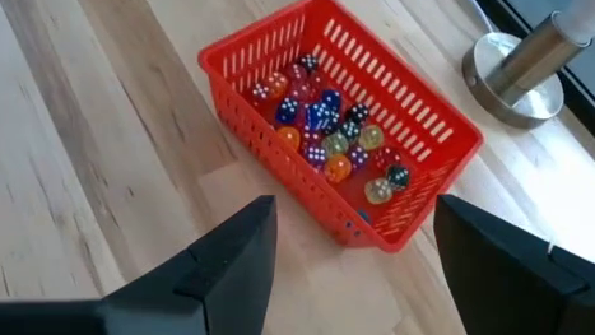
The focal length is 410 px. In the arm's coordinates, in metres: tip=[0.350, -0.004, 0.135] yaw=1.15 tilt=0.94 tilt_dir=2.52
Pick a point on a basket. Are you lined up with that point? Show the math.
Basket: pixel (340, 133)
Spot straight below the gripper: (273, 306)
Offset right in the picture: about 0.037 m
Offset up in the picture: about 0.113 m
Picture right, in the arm's axes = (cos(yaw), sin(yaw)) = (cos(1.15), sin(1.15)) = (0.408, 0.913)
Picture up, in the arm's axes = (-sin(yaw), cos(yaw)) = (-0.913, 0.408)
Move = offset right * picture right + offset up * picture up = 0.037 * (0.408, 0.913) + 0.113 * (-0.913, 0.408) = (-0.088, 0.080) m
Target = tip + move = (0.350, -0.004) + (-0.088, 0.080) = (0.262, 0.076) m
Distance to move = sqrt((-0.088)^2 + 0.080^2) = 0.119 m
Lined up (within 0.02 m)? 0.119 >= 0.02, so no
